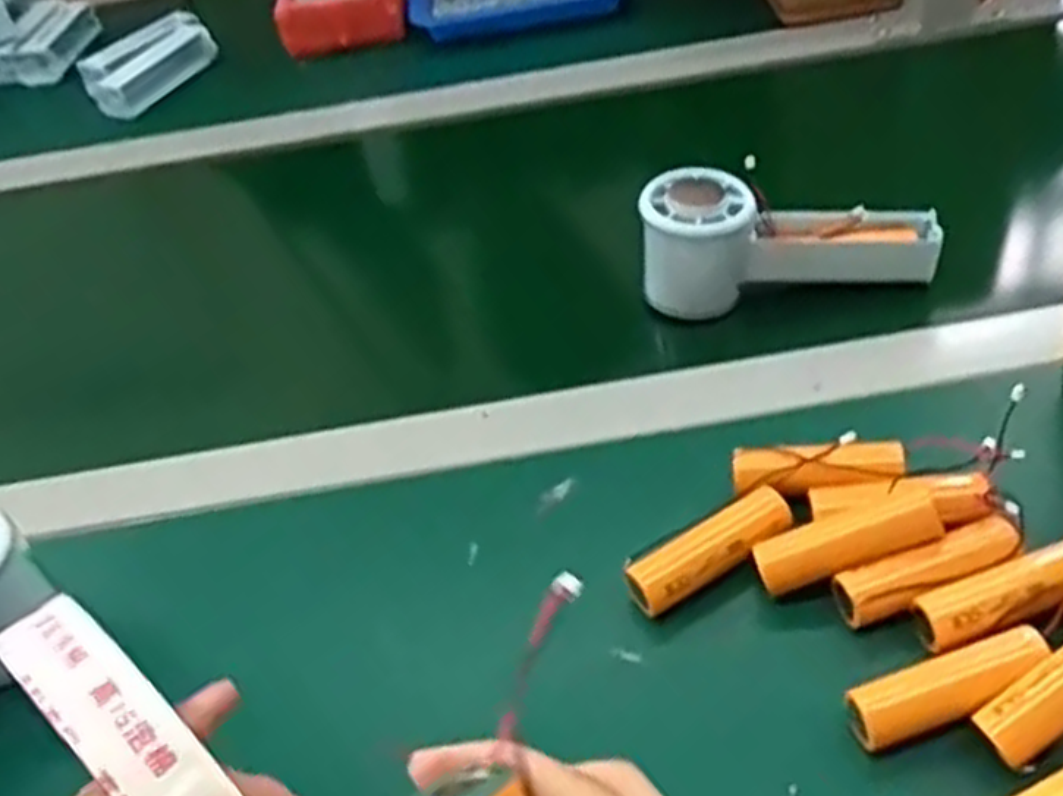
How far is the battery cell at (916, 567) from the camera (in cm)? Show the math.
Endpoints: (839, 606), (1020, 535)
Real span ≈ 7.5 cm
Span in pixels = sqrt((1020 - 839)^2 + (606 - 535)^2) = 194 px
Focal length ≈ 1060 px
Depth = focal length * real span / span in pixels = 1060 * 7.5 / 194 = 41.0 cm
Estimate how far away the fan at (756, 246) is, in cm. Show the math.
Endpoints: (642, 240), (944, 240)
Real span ≈ 15.8 cm
Span in pixels = 944 - 642 = 302 px
Depth = focal length * real span / span in pixels = 1060 * 15.8 / 302 = 55.5 cm
